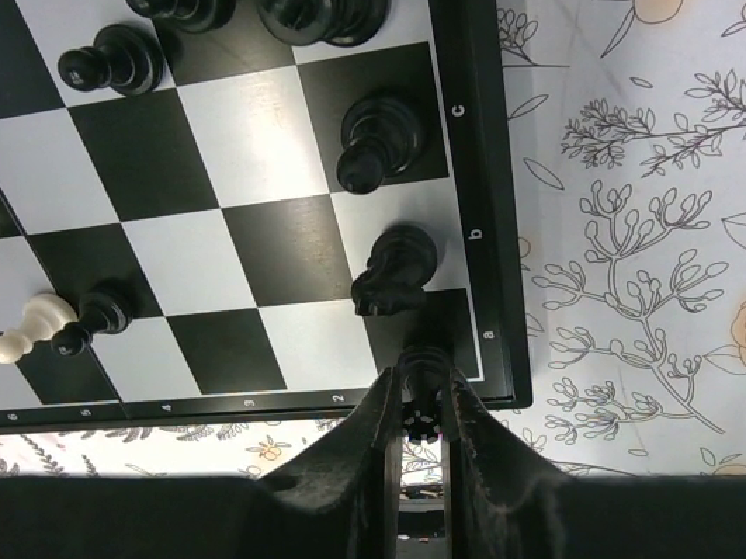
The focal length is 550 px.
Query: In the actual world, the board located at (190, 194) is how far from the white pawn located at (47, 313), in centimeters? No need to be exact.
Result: 6 centimeters
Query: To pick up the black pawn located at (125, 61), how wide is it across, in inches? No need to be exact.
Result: 1 inch
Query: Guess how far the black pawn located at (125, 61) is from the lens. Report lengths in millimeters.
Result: 123 millimeters
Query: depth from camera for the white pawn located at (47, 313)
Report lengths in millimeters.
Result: 167 millimeters
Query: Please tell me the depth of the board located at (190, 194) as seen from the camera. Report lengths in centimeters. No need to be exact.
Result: 15 centimeters
